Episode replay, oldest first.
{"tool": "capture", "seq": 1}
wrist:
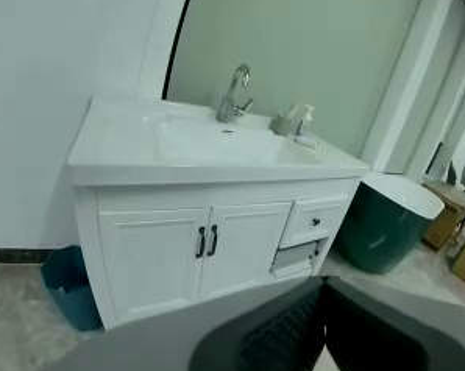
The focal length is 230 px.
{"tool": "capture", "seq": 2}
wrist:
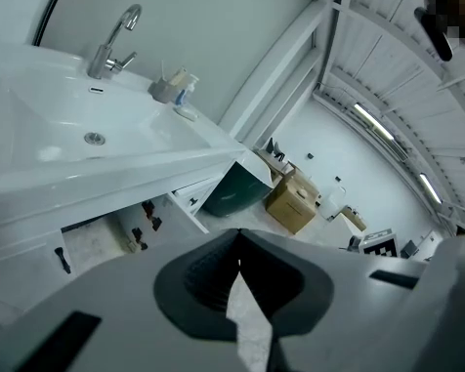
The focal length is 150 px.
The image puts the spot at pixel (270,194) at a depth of 2.516 m.
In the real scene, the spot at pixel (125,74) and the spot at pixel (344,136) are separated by 5.166 m, point to point.
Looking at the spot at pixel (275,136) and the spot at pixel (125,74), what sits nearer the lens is the spot at pixel (125,74).
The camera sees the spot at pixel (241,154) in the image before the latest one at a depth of 0.911 m.
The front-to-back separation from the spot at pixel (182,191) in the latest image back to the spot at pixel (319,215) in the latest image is 3.322 m.
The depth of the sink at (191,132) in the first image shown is 0.899 m.
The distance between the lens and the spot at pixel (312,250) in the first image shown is 1.098 m.
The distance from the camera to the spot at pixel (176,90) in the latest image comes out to 0.574 m.
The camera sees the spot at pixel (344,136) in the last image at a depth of 3.678 m.
